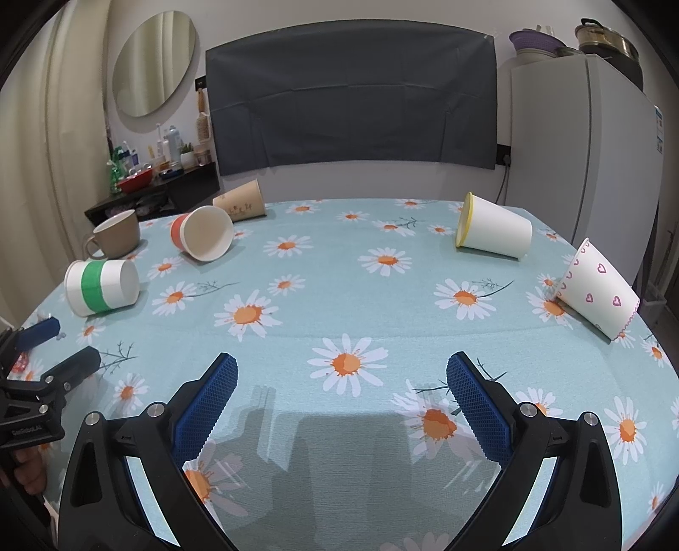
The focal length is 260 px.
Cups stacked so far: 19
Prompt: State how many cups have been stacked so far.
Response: 19 cups

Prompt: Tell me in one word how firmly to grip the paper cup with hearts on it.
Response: Gently

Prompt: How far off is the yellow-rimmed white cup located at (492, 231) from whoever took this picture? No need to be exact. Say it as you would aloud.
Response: ten inches

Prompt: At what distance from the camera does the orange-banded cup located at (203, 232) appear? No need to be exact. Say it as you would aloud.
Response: twelve inches

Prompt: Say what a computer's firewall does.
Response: Filters network traffic

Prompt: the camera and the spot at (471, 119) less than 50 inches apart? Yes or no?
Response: yes

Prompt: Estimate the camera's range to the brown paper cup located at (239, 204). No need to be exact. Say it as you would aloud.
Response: sixteen inches

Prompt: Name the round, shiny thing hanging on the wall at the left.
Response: A mirror

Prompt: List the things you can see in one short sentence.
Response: There are several paper cups and a mug on a flowery tablecloth, with a mirror, a curtain, a fridge and pots behind.

